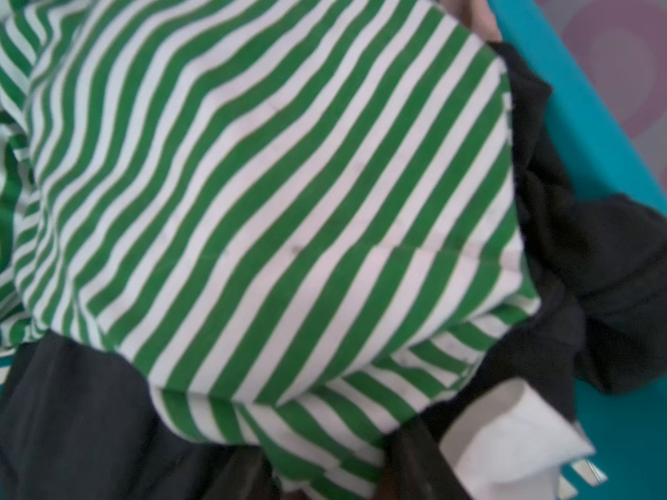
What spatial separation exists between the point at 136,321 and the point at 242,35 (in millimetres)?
70

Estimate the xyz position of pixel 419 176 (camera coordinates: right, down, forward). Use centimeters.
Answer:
(2.2, -1.8, 7.2)

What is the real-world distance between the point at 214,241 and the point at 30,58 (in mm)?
91

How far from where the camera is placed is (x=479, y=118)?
0.075 metres

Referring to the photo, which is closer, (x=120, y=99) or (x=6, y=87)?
(x=120, y=99)

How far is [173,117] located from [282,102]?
27 mm

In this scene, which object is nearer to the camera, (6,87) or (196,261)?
(196,261)

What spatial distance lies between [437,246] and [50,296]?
118 mm

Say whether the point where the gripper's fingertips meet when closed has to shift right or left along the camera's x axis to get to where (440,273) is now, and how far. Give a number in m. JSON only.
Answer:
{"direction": "right", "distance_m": 0.027}

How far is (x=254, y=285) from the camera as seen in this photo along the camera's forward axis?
0.216 ft

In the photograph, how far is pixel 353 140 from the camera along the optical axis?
0.072m

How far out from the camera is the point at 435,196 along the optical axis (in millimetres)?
72

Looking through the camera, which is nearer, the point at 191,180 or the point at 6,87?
the point at 191,180

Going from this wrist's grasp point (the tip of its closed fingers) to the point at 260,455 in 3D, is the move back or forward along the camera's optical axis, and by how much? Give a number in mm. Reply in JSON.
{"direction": "back", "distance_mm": 27}

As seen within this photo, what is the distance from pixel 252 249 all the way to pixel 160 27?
0.055 m

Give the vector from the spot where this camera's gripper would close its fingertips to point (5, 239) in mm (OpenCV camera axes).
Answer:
(-119, -54, 8)

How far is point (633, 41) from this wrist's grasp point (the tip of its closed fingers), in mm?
298

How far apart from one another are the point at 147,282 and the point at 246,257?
0.080ft

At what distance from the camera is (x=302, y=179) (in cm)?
6.9

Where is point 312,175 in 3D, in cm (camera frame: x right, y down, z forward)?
(-0.5, -1.7, 7.0)

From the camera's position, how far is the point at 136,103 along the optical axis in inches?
2.77

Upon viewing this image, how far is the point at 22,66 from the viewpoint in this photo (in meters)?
0.092

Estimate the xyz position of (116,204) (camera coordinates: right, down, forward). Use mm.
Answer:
(-55, -11, 71)

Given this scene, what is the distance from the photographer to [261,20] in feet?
0.236

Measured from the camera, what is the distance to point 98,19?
0.069 m
